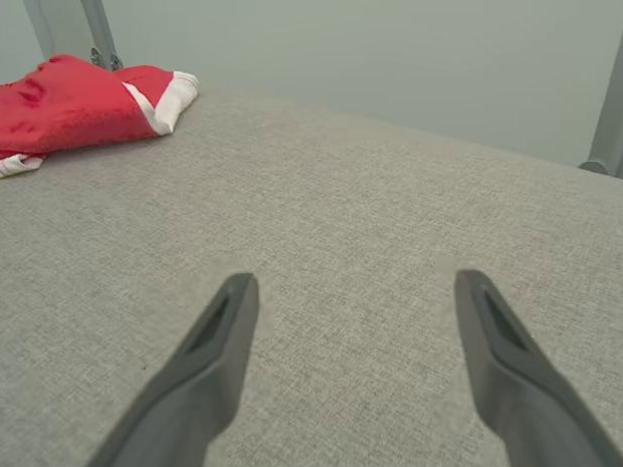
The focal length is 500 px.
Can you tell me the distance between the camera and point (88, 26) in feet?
3.33

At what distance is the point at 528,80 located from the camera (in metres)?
0.54

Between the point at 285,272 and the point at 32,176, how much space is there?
20.3 cm

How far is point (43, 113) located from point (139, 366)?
0.22 m

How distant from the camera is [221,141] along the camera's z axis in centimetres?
35.5

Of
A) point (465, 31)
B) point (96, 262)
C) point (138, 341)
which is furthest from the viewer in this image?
point (465, 31)

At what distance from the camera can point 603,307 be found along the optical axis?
192 millimetres

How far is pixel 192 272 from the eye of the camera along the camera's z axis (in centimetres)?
23.3

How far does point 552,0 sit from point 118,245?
477mm

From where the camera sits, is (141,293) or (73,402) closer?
(73,402)

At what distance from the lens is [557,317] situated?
190mm

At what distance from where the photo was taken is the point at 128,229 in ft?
0.88

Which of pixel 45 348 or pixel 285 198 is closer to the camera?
pixel 45 348

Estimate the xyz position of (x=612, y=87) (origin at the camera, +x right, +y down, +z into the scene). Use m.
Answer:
(0.307, -0.149, 0.491)

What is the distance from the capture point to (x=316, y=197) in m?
0.28

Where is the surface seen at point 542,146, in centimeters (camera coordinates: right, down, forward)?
(26.9, -10.2, 56.8)

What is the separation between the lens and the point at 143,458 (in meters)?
0.07

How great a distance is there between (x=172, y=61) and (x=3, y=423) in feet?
2.81

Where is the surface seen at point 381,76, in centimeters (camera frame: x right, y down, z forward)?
(9.3, -20.7, 66.1)

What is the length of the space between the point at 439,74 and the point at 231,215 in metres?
0.43

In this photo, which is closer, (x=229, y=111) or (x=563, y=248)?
(x=563, y=248)

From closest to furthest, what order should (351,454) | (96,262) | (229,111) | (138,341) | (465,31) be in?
(351,454)
(138,341)
(96,262)
(229,111)
(465,31)
